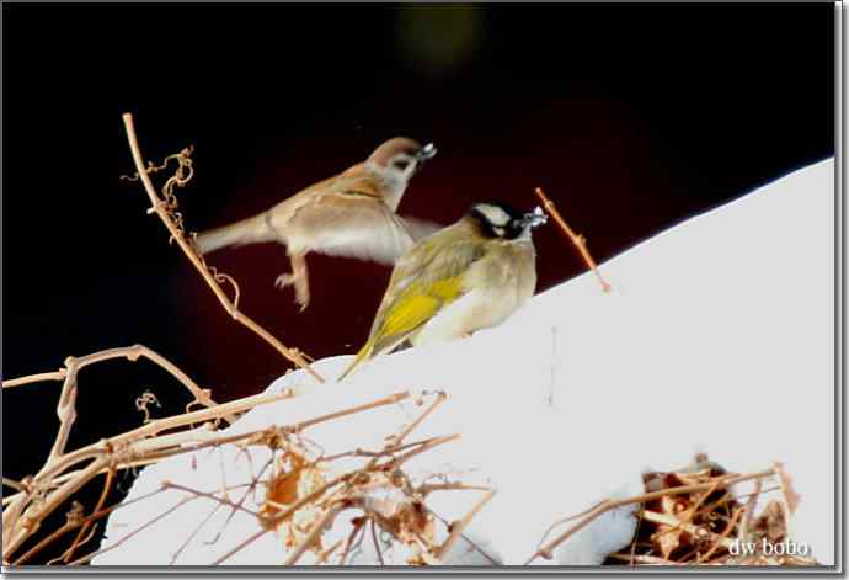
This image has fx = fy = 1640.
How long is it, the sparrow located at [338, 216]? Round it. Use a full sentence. The longest visible dimension of the sparrow located at [338, 216] is 13 cm.
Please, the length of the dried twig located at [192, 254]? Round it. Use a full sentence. The estimate for the length of the dried twig located at [192, 254] is 16 cm.
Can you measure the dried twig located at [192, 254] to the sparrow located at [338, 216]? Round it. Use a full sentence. The segment joining the dried twig located at [192, 254] and the sparrow located at [338, 216] has a length of 9 cm.
